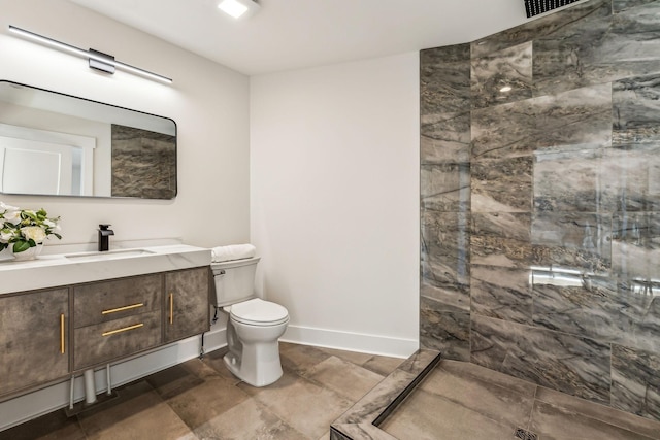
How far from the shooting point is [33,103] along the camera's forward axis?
1855 mm

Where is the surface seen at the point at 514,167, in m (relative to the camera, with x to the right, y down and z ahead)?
(1.31, -0.37, 2.23)

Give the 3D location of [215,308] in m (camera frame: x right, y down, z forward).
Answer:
(-0.97, 0.75, 2.65)

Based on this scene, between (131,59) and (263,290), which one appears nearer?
(131,59)

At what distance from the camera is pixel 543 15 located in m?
2.08

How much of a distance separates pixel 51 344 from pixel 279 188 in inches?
76.6

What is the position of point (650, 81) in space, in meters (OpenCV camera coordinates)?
(1.81, -0.78, 1.76)

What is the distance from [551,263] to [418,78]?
5.53ft

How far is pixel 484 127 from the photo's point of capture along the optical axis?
2.35 meters

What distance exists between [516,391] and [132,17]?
3557 millimetres

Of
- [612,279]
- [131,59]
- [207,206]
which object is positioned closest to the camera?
[612,279]

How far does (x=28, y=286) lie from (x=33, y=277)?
0.04 metres

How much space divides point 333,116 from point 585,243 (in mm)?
2076

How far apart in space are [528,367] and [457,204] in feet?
4.05

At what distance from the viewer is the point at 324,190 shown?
285cm

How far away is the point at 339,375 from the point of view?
2.31 m

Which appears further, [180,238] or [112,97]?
[180,238]

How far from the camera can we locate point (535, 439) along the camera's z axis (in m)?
1.62

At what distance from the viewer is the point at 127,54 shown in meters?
2.21

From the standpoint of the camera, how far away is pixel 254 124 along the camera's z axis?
3.08 meters

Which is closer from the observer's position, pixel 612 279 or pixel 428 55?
pixel 612 279

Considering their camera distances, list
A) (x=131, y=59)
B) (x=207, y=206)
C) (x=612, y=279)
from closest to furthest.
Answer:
(x=612, y=279) < (x=131, y=59) < (x=207, y=206)

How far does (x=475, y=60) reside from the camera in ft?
7.80
